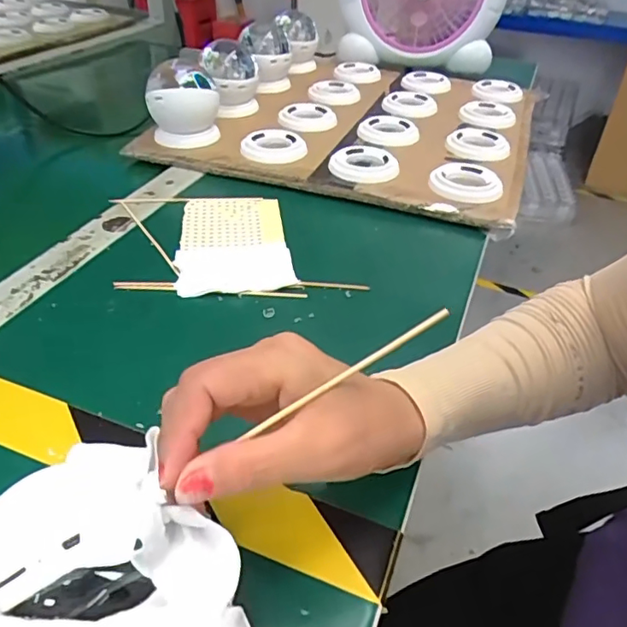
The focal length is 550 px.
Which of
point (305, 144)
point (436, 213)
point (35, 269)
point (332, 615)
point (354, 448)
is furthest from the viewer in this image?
point (305, 144)

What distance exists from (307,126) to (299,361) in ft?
1.752

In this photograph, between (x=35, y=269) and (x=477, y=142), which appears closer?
(x=35, y=269)

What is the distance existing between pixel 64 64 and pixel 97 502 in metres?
1.200

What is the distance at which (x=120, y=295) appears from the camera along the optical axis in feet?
1.378

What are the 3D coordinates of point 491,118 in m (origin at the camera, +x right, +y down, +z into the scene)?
(0.235, -0.257, 0.725)

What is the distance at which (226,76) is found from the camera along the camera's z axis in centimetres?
69.9

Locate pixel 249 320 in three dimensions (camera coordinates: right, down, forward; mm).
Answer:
(-48, 5, 407)

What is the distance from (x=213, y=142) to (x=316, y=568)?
1.714 feet

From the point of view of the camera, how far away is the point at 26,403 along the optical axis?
0.333 metres

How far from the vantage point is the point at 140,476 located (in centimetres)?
21.2

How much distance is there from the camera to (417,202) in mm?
541

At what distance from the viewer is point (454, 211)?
528 millimetres

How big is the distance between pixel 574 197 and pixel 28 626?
2692 mm

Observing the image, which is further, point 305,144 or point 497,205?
point 305,144

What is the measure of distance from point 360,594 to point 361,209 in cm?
37.5

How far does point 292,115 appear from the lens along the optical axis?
2.329 feet

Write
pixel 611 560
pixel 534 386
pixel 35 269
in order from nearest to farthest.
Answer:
1. pixel 534 386
2. pixel 611 560
3. pixel 35 269

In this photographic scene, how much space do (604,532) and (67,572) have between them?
14.18 inches

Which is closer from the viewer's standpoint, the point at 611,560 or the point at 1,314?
the point at 611,560

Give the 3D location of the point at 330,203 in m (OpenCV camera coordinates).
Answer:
(0.017, -0.111, 0.556)

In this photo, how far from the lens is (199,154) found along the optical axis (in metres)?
0.626

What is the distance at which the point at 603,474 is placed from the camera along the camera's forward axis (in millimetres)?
631
